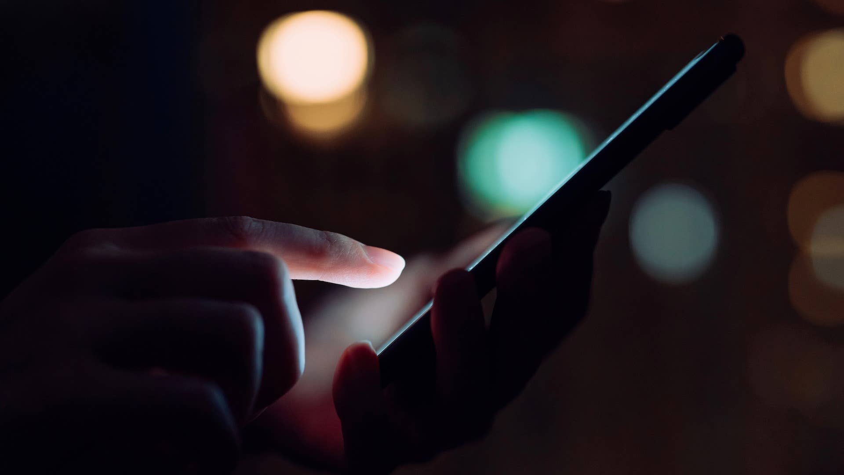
(1) How long would the smartphone @ (574,191) be if I held it up to a ruler in metres? Tell me briefly.
Solution: close to 0.145 m
(2) i need the depth for the smartphone @ (574,191)
(Unit: metres) Tell me briefly.
Solution: About 0.156 m from the camera.
